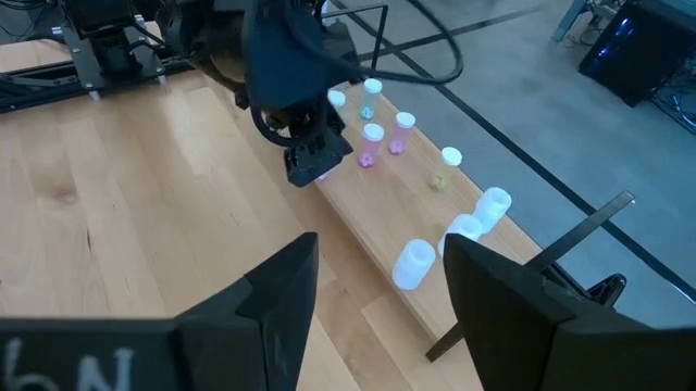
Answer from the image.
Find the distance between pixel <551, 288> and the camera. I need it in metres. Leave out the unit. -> 0.07
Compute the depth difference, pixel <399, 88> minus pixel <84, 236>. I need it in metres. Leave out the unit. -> 1.71
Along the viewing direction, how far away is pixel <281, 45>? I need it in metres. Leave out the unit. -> 0.22
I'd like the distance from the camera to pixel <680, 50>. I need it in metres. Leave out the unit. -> 2.11
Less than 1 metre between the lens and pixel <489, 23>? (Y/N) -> N
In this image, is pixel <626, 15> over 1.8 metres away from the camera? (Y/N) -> Y
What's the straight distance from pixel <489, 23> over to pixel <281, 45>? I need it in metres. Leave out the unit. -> 3.16
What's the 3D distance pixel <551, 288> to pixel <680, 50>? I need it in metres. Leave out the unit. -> 2.97
